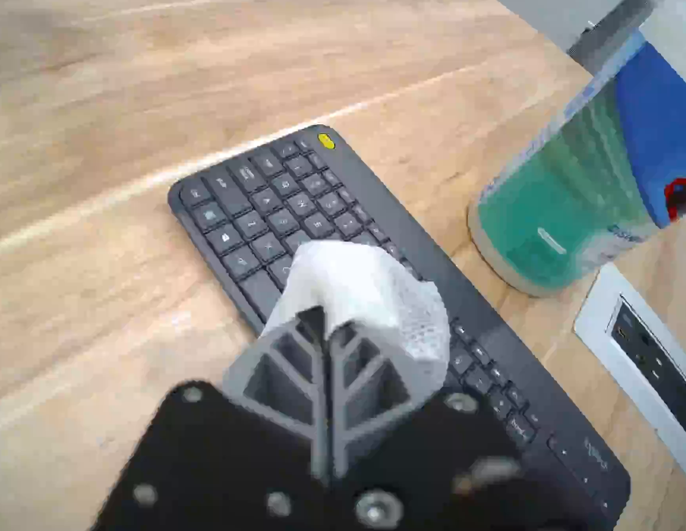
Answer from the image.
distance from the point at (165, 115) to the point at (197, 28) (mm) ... 126
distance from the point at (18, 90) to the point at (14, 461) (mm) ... 245
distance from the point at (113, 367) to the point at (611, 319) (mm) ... 389
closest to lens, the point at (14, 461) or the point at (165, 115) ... point at (14, 461)
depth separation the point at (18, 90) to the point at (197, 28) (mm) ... 95
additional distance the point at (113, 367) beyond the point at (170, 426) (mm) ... 120
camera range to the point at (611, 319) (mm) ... 335
